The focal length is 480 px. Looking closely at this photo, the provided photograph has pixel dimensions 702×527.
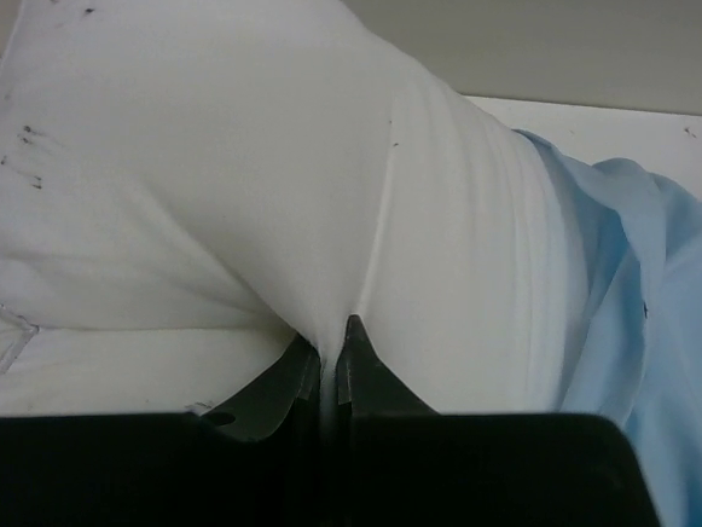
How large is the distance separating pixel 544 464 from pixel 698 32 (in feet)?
1.853

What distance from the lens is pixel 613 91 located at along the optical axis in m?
0.524

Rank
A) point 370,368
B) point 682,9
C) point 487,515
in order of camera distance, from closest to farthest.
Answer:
1. point 487,515
2. point 370,368
3. point 682,9

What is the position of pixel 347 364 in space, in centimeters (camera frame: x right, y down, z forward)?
(-0.1, 2.2, 10.3)

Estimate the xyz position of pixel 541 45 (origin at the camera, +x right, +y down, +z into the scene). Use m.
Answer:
(0.193, -0.220, 0.478)

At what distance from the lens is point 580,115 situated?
55.9 cm

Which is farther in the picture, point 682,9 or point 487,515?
point 682,9

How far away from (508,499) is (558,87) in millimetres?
588

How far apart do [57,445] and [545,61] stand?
56.1 cm

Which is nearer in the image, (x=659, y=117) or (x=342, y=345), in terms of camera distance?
(x=342, y=345)

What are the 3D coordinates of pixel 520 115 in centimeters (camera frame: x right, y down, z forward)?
(20.0, -17.5, 56.1)

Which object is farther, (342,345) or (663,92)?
(663,92)

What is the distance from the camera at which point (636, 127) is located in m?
0.548

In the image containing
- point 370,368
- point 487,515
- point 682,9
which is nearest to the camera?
point 487,515

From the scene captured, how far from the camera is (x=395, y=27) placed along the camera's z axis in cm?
47.9

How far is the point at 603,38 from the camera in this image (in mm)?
460

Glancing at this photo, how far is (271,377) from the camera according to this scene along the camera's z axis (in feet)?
0.314

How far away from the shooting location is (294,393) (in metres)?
0.087

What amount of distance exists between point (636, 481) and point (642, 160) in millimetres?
613

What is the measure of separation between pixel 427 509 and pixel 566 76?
578mm

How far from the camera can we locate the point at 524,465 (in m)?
0.030

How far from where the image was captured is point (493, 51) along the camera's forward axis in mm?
493

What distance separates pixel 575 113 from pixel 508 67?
0.372 ft
